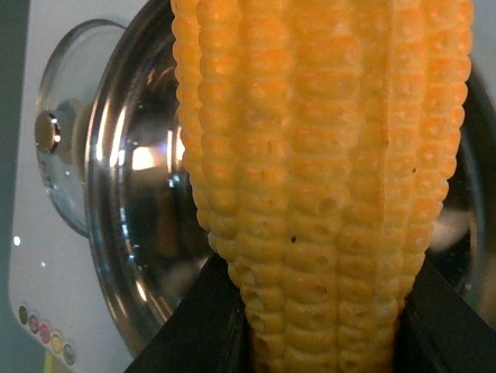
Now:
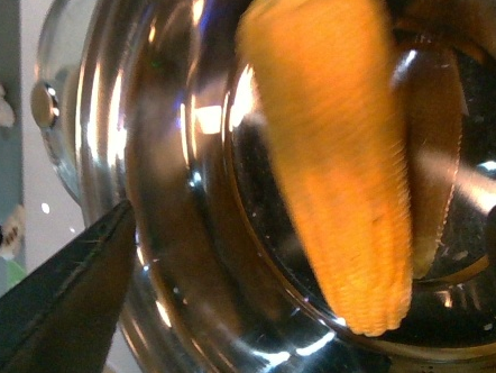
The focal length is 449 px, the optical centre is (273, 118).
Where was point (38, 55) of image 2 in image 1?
[41, 88]
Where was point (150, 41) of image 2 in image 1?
[147, 85]
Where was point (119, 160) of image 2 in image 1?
[118, 175]
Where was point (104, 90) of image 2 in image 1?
[111, 119]
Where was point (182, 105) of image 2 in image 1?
[170, 131]
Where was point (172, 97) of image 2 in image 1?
[163, 126]
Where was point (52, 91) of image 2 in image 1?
[54, 121]
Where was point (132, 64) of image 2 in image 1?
[134, 102]
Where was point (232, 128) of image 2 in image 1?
hidden
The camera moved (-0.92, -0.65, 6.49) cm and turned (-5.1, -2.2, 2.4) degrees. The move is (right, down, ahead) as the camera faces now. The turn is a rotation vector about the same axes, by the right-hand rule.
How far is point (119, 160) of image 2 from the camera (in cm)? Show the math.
Same point in image 1: (118, 175)
Lens distortion: small
With the camera's turn undone = (118, 175) rotated by (5.1, 2.2, -2.4) degrees = (140, 140)
Disparity in x = 140 − 119 = 21 px
Pixels from centre = 140 − 273 = -133 px
Depth = (focal length × move right − pixels from centre × move ahead) / disparity = (449 × (-0.92) − (-133) × 6.49) / 21 = (-413.08 − (-863.17)) / 21 = 450.09 / 21 = 21.4 cm
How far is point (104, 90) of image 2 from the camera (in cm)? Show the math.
Same point in image 1: (111, 119)
Lens distortion: small
With the camera's turn undone = (111, 119) rotated by (5.1, 2.2, -2.4) degrees = (129, 86)
Disparity in x = 129 − 104 = 25 px
Pixels from centre = 129 − 273 = -144 px
Depth = (focal length × move right − pixels from centre × move ahead) / disparity = (449 × (-0.92) − (-144) × 6.49) / 25 = (-413.08 − (-934.56)) / 25 = 521.48 / 25 = 20.9 cm
